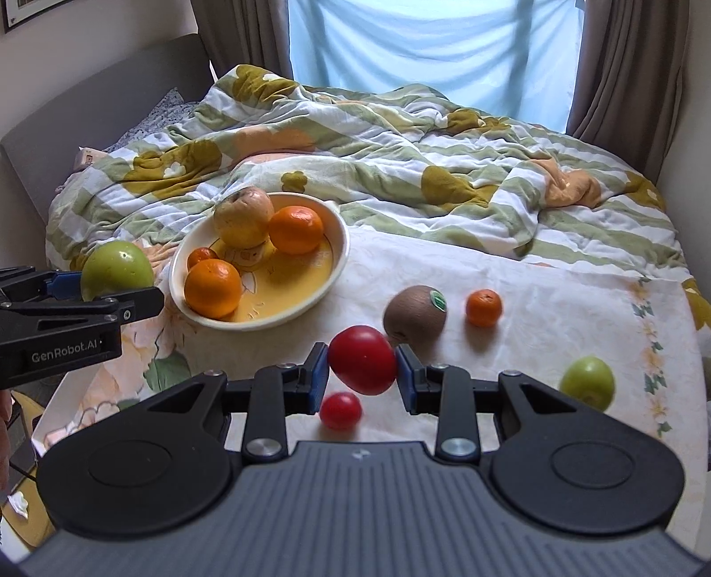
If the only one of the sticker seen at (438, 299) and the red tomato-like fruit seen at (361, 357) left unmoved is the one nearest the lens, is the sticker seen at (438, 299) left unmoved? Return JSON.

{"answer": "no"}

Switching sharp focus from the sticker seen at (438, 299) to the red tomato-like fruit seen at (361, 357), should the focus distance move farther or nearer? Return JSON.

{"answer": "nearer"}

